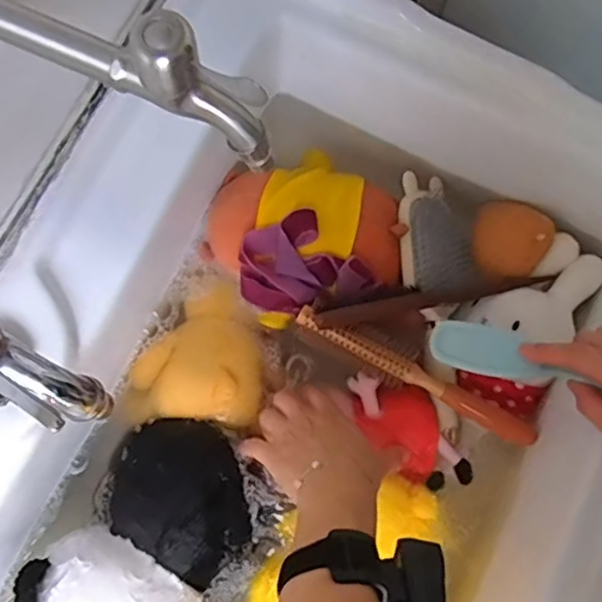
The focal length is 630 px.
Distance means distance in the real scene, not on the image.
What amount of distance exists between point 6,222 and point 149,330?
154mm

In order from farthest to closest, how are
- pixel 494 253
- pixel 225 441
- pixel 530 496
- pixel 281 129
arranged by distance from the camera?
pixel 281 129
pixel 494 253
pixel 225 441
pixel 530 496

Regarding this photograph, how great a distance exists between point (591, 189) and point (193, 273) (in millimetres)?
355

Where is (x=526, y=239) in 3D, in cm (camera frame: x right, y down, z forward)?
(20.3, -5.5, 57.3)

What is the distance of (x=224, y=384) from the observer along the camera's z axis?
1.741 ft

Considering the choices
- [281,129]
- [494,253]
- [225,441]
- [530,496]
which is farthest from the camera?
[281,129]

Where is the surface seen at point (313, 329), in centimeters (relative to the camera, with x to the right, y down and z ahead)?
(1.1, 2.4, 53.7)

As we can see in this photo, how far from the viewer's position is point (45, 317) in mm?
449

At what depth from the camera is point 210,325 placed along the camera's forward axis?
57.6cm

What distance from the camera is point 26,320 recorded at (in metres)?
0.44

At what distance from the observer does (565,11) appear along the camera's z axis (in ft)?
2.52

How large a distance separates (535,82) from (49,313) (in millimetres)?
424

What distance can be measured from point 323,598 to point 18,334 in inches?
10.75

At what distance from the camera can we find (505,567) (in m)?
0.46

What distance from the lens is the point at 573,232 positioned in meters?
0.59

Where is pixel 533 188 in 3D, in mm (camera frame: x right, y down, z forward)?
(210, -102, 577)

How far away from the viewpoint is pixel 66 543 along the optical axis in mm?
488

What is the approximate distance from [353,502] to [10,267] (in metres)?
0.29

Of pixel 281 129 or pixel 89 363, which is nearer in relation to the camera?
pixel 89 363

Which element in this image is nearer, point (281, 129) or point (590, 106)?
point (590, 106)

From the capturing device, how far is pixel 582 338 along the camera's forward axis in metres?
0.48

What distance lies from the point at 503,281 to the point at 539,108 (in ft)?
0.49

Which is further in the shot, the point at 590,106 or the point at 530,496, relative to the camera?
the point at 590,106
